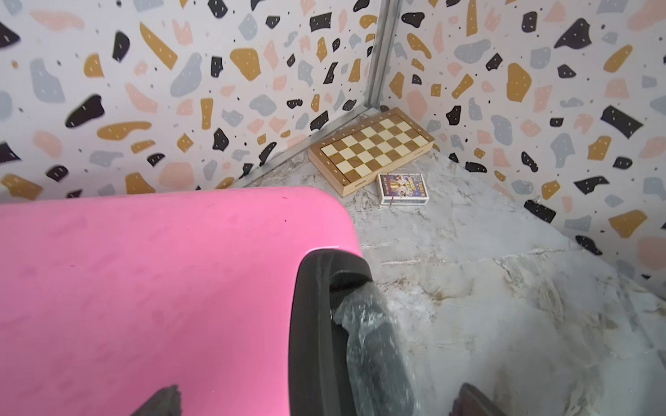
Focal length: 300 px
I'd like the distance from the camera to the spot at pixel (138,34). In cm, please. 35.8cm from the camera.
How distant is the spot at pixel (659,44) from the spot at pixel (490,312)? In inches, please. 15.6in or so.
